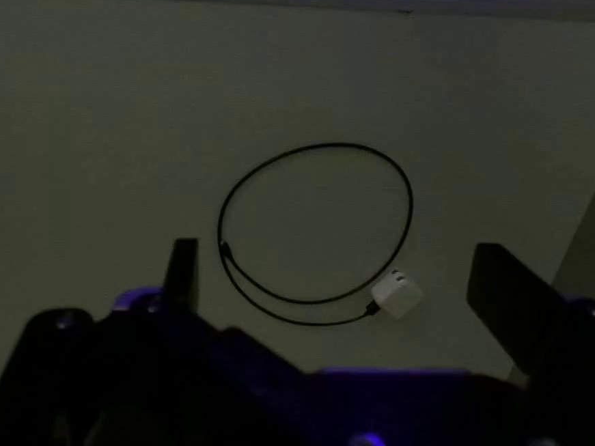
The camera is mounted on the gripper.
Query: For a two-finger grasp, how wide is the small white plug located at 398,294? Roughly is fine. Write numbers in words.
Result: forty-nine millimetres
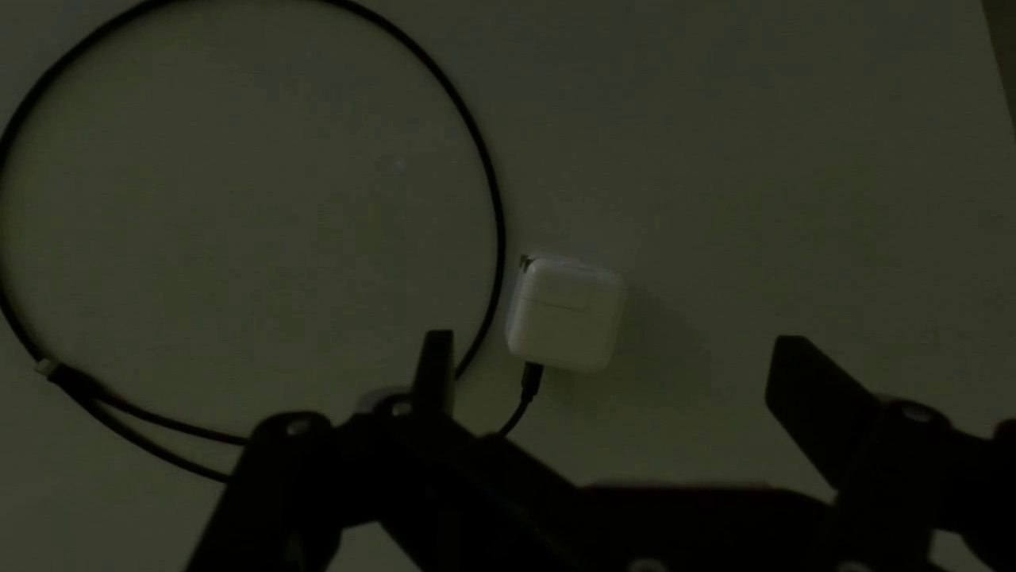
Query: For a two-finger grasp, how wide is the white plug? Roughly is fine. Write numbers in words.
Result: forty-seven millimetres
